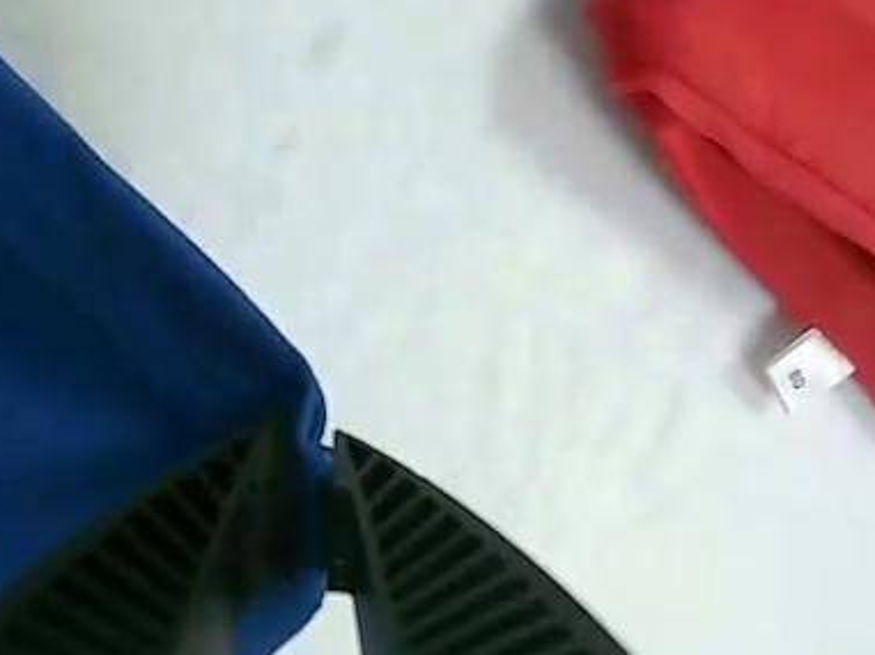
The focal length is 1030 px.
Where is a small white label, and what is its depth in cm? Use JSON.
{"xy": [809, 371], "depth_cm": 22.4}
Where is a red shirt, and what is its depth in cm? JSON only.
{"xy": [862, 60], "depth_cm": 19.9}
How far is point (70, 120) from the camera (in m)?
0.198
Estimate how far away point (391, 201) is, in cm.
21.1
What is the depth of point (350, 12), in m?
0.206
